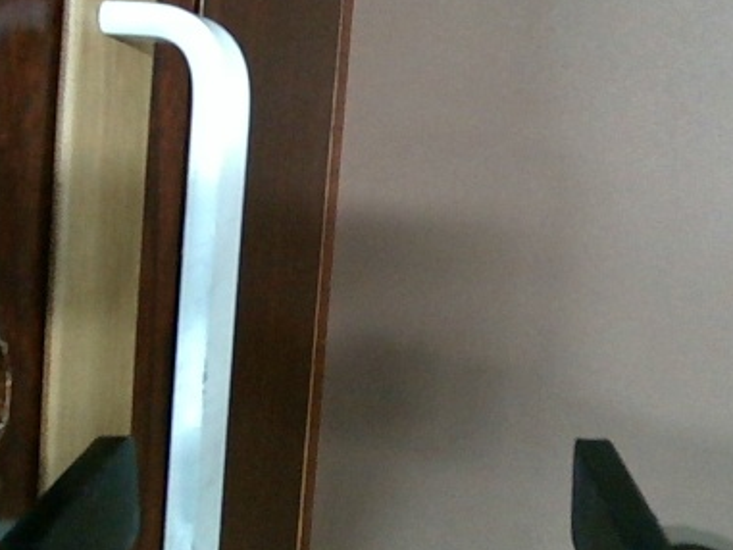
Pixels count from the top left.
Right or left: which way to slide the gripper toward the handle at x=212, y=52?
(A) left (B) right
A

